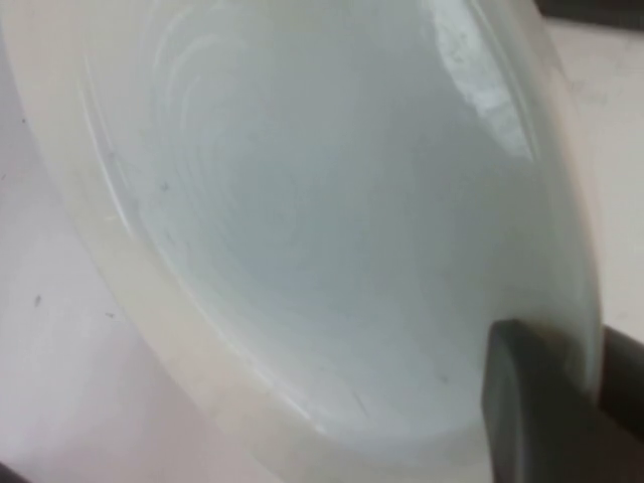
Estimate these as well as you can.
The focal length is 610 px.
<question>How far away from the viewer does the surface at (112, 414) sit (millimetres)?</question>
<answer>That's 461 mm.</answer>
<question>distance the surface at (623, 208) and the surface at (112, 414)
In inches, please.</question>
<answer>About 14.7 in apart.</answer>
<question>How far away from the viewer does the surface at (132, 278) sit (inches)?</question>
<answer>Roughly 8.4 in from the viewpoint.</answer>
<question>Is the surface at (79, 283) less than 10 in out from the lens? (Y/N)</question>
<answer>N</answer>
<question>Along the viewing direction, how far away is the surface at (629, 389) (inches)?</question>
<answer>The surface at (629, 389) sits about 3.6 in away.</answer>
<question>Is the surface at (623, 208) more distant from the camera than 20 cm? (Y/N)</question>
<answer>Y</answer>
